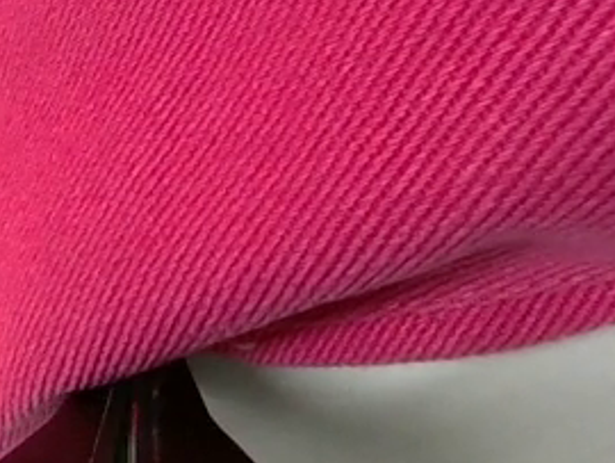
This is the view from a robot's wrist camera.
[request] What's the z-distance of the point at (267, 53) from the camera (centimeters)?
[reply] The point at (267, 53) is at a depth of 9.8 cm.
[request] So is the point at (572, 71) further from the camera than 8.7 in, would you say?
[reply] No
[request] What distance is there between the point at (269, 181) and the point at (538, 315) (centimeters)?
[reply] A straight line from the point at (269, 181) to the point at (538, 315) would be 4.0 cm long.
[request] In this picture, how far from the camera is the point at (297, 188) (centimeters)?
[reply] In camera coordinates, the point at (297, 188) has a depth of 9.7 cm.
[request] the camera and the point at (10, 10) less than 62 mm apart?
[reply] No
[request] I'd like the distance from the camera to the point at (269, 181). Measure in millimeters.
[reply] The point at (269, 181) sits 98 mm from the camera.
